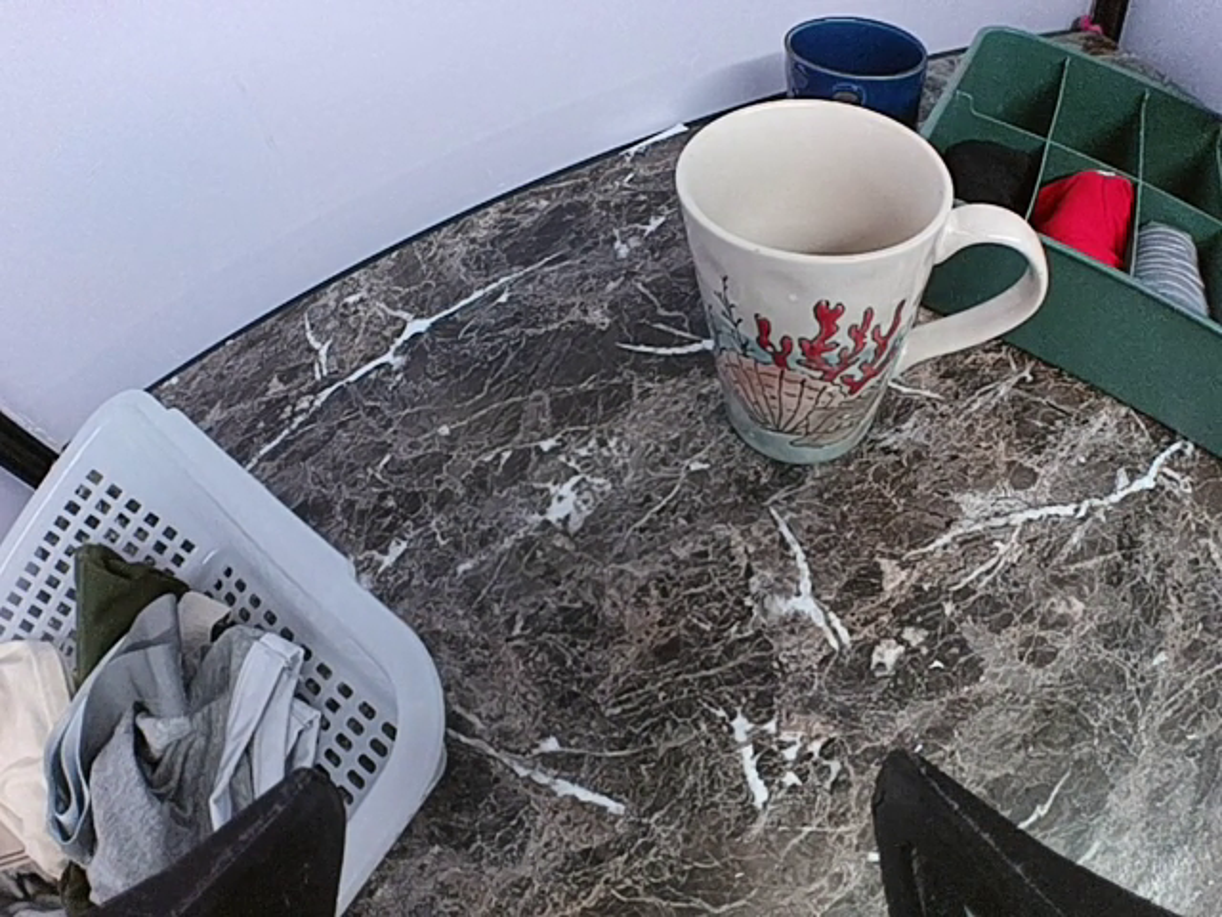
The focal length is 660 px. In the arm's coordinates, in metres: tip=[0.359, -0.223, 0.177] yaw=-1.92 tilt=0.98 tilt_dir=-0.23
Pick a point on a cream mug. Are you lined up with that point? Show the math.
Cream mug: pixel (821, 214)
Where the gripper would land, going straight down: (681, 814)
Error right in the picture ≈ 0.081 m
Error up in the picture ≈ 0.207 m
Picture right, in the arm's axes = (cos(yaw), sin(yaw)) = (cos(-1.92), sin(-1.92)) = (-0.342, -0.940)
Picture up, in the arm's axes = (-sin(yaw), cos(yaw)) = (0.940, -0.342)
Move = error right · picture right + error up · picture up = 0.081 · (-0.342, -0.940) + 0.207 · (0.940, -0.342) = (0.167, -0.147) m
Target = tip + move = (0.359, -0.223) + (0.167, -0.147) = (0.526, -0.370) m
Distance to move = √(0.167² + (-0.147)²) = 0.222 m
Lined up (within 0.02 m)? 0.222 ≥ 0.02, so no
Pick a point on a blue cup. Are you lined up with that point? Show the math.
Blue cup: pixel (846, 58)
Where the gripper would land, going straight down: (681, 814)
Error right in the picture ≈ 0.155 m
Error up in the picture ≈ 0.410 m
Picture right, in the arm's axes = (cos(yaw), sin(yaw)) = (cos(-1.92), sin(-1.92)) = (-0.342, -0.940)
Picture up, in the arm's axes = (-sin(yaw), cos(yaw)) = (0.940, -0.342)
Move = error right · picture right + error up · picture up = 0.155 · (-0.342, -0.940) + 0.410 · (0.940, -0.342) = (0.332, -0.286) m
Target = tip + move = (0.359, -0.223) + (0.332, -0.286) = (0.691, -0.509) m
Distance to move = √(0.332² + (-0.286)²) = 0.438 m
Lined up (within 0.02 m)? 0.438 ≥ 0.02, so no
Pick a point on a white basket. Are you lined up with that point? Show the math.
White basket: pixel (142, 486)
Where the gripper would land, going straight down: (681, 814)
Error right in the picture ≈ -0.263 m
Error up in the picture ≈ 0.140 m
Picture right, in the arm's axes = (cos(yaw), sin(yaw)) = (cos(-1.92), sin(-1.92)) = (-0.342, -0.940)
Picture up, in the arm's axes = (-sin(yaw), cos(yaw)) = (0.940, -0.342)
Move = error right · picture right + error up · picture up = -0.263 · (-0.342, -0.940) + 0.140 · (0.940, -0.342) = (0.222, 0.199) m
Target = tip + move = (0.359, -0.223) + (0.222, 0.199) = (0.581, -0.024) m
Distance to move = √(0.222² + 0.199²) = 0.298 m
Lined up (within 0.02 m)? 0.298 ≥ 0.02, so no
